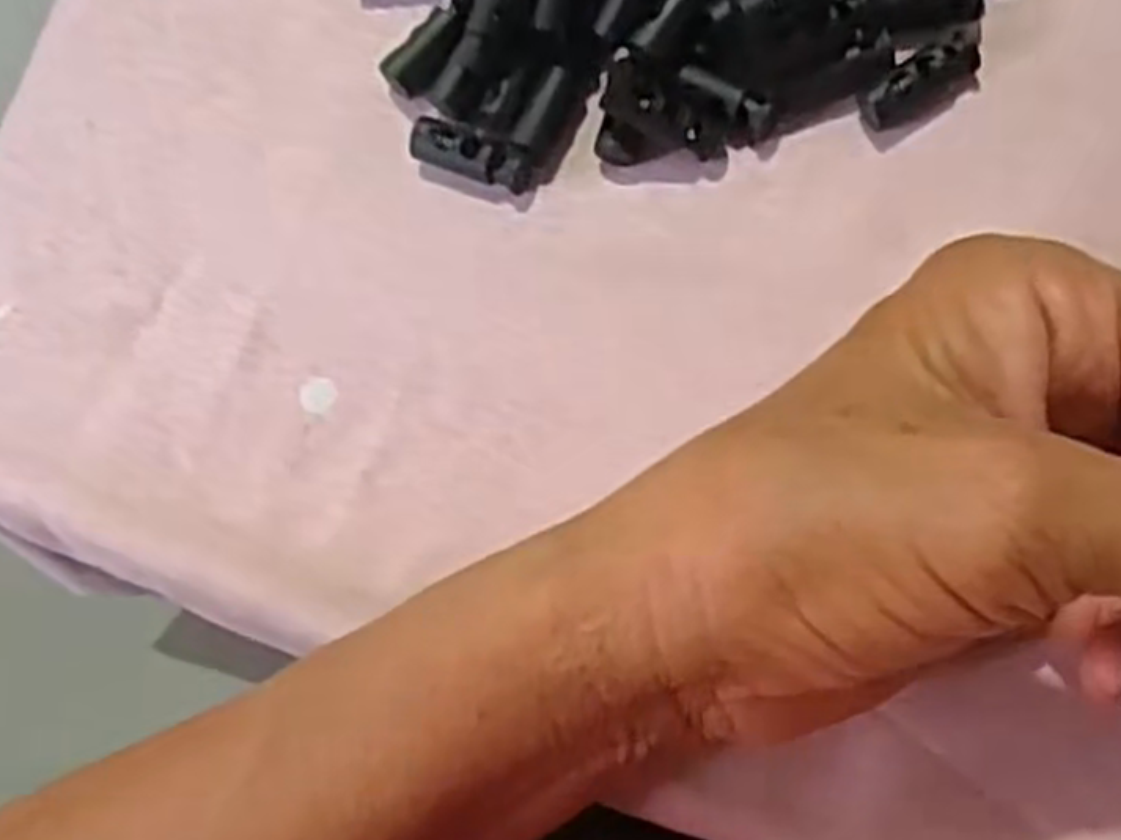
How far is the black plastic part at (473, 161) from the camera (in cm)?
24.5
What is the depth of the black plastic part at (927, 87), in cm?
23.9
